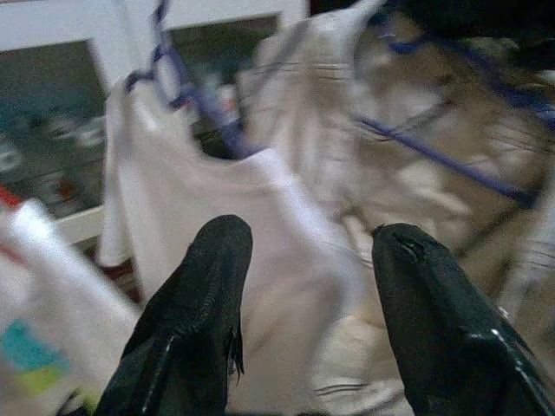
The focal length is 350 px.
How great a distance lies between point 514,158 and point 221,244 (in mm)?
235

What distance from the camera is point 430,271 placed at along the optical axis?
2.79 inches

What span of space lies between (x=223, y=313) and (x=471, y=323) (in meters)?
0.04

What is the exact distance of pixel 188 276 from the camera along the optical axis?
0.07 meters

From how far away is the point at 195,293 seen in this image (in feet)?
0.22

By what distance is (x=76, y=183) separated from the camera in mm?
874

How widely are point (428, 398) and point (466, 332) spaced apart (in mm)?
21

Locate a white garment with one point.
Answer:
(218, 191)

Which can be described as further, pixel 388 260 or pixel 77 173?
pixel 77 173

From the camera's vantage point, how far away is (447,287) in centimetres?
6.7

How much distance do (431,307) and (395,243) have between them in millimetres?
21

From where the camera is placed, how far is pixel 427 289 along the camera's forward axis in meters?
0.07

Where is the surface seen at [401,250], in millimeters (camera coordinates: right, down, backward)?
(28, 10, -81)

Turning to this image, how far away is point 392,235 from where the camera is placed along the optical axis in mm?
88

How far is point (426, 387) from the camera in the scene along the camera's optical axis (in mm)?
72

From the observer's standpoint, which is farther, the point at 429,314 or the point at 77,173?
the point at 77,173

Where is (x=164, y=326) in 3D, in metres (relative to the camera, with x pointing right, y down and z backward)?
(-0.020, 0.021, -0.061)
